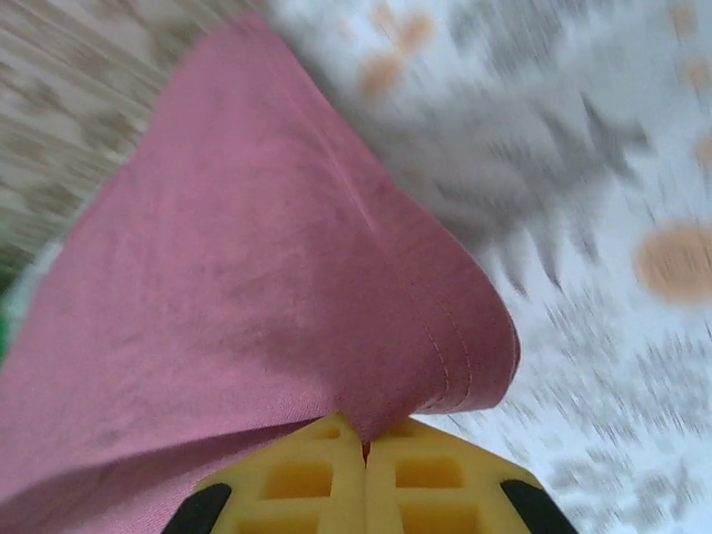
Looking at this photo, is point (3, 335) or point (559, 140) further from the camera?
point (3, 335)

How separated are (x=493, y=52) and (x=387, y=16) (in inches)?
4.12

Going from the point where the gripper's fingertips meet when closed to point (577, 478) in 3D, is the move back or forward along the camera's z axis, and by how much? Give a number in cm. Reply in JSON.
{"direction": "forward", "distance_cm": 11.4}

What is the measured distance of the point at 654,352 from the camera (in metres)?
0.20

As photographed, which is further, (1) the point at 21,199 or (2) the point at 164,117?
(1) the point at 21,199

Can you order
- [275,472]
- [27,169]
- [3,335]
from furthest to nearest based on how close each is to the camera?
[3,335] → [27,169] → [275,472]

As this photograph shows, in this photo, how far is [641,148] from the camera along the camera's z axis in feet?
0.73

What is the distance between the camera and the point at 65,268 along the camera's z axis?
45.4cm

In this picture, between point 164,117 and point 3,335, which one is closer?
point 164,117

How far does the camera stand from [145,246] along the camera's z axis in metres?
0.38

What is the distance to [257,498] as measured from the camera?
0.06 meters

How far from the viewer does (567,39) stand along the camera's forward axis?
25.7 centimetres

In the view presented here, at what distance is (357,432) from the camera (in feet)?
0.26

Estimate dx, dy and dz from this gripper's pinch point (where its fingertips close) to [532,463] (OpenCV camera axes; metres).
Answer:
(0.087, 0.065, 0.126)

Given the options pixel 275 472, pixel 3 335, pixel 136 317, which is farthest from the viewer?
pixel 3 335

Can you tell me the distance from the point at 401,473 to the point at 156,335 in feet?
1.00

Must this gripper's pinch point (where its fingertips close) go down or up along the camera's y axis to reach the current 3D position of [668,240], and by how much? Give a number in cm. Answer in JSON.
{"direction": "up", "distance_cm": 4.8}

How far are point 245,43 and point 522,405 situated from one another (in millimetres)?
367

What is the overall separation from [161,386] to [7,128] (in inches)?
15.14

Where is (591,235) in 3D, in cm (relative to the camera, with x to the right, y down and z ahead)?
(12.2, -1.7, 22.7)

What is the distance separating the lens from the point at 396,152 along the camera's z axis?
307 millimetres

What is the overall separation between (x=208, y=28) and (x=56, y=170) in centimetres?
27.0

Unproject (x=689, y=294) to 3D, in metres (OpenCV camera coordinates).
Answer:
(0.153, 0.013, 0.199)

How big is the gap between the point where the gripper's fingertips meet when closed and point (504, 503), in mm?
40

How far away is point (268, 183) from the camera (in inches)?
11.87

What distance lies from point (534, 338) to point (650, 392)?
5.6 cm

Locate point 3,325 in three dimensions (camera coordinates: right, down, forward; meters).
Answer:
(-0.507, 0.084, 0.612)
